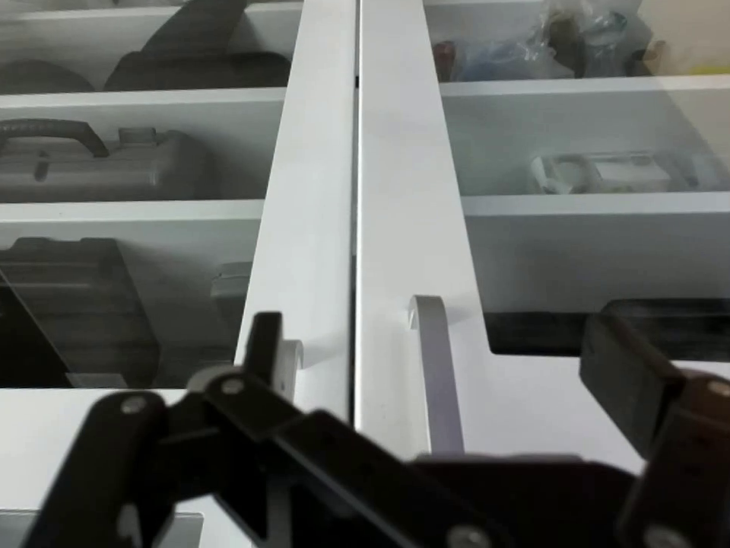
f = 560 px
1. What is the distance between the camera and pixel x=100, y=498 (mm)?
82 mm
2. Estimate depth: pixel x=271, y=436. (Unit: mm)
92 mm
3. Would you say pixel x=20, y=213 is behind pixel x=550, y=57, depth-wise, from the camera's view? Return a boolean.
False
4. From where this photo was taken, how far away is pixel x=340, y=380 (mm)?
273 mm
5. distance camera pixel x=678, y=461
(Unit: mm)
90 mm
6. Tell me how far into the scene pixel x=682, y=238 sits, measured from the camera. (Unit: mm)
484 mm
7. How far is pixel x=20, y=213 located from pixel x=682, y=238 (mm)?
573 mm
